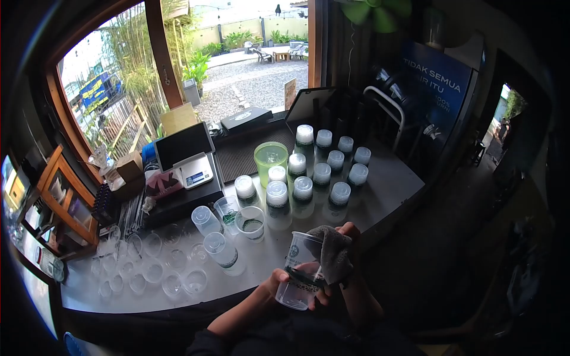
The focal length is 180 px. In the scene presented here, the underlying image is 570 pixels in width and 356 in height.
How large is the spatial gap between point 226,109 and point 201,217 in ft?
12.30

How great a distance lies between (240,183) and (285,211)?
0.16 meters

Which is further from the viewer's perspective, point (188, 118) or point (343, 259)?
point (188, 118)

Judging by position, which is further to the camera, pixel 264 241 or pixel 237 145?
pixel 237 145

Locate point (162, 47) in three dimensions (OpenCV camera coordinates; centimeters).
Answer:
(-52.6, -54.6, 52.1)

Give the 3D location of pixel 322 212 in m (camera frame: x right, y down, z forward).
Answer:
(0.140, 0.140, 0.631)

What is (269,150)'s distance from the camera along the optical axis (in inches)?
28.39

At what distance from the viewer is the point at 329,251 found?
215 mm

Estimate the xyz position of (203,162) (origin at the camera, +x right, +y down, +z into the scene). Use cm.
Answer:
(-32.5, -4.4, 69.6)

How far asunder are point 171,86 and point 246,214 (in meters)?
0.68

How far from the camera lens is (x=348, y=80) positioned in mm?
875

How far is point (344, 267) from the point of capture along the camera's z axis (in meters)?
0.20

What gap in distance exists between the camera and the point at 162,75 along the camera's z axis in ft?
1.97

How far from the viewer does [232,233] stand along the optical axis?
0.57 m

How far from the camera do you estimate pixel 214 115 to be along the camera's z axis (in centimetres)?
359.4

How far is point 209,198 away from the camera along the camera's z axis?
608 mm

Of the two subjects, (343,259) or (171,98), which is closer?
(343,259)

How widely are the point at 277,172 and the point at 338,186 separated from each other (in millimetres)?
199

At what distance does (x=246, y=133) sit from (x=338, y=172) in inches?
20.92

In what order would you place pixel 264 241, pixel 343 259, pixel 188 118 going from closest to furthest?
pixel 343 259 → pixel 264 241 → pixel 188 118

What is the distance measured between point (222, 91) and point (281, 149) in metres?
4.58

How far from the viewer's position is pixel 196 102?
4058 mm

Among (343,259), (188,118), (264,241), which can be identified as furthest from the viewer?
(188,118)
